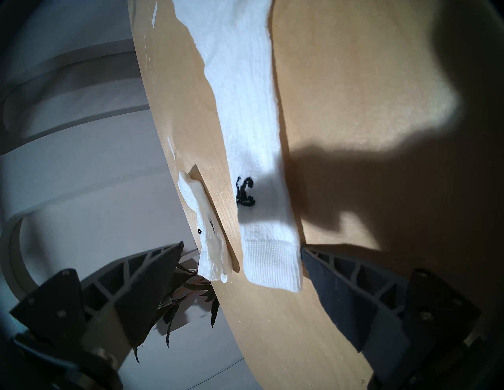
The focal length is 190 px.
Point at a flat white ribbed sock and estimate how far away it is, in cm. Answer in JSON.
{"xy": [245, 109], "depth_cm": 11.8}
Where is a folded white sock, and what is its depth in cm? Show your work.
Location: (201, 225)
Opposite edges: (194, 179), (217, 280)
Size in pixels = √((217 - 194)² + (280 - 179)²) = 104 px
Actual size ≈ 12.8 cm
Depth = focal length · actual size / size in pixels = 190 · 12.8 / 104 = 23.4 cm
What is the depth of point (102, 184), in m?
1.306
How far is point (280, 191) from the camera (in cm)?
11.2
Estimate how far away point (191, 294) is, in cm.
140.3
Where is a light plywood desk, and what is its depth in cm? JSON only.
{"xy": [355, 81], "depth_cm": 6.3}
